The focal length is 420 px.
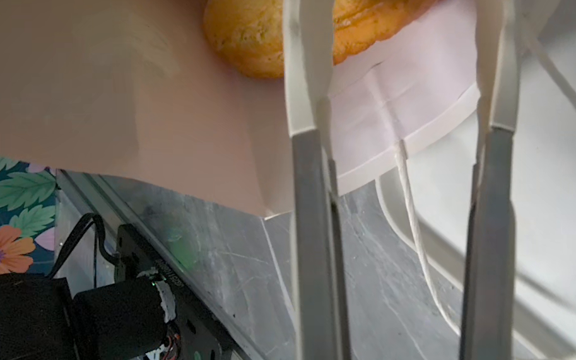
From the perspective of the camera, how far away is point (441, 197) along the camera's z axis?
196 mm

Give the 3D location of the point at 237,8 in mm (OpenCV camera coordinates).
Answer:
(-19, -70, 195)

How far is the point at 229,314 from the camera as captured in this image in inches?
14.53

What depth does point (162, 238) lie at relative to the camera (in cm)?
45.2

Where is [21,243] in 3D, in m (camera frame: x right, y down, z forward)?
(-0.345, 0.081, 0.699)

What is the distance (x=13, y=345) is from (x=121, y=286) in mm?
87

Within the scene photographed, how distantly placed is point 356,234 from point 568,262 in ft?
0.396

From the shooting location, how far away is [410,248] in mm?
216

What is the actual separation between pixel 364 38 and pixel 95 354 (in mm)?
325

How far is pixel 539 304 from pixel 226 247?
0.821ft

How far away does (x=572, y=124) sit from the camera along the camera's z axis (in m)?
0.144

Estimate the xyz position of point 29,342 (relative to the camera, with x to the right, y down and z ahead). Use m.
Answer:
(-0.163, 0.101, 0.340)

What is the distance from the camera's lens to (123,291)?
41.0cm

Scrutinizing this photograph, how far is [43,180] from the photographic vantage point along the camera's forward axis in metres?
0.683

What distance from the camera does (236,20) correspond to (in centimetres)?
19.7

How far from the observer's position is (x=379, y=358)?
244 millimetres
